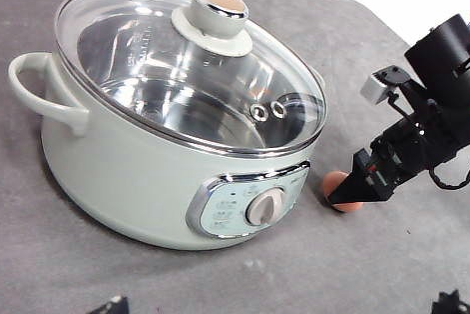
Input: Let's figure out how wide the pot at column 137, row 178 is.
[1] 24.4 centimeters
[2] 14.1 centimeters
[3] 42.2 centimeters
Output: [1]
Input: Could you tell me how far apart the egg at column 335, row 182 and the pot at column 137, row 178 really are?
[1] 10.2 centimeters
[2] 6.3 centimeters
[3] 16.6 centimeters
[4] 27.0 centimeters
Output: [4]
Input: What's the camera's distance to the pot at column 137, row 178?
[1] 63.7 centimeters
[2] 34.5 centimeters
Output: [2]
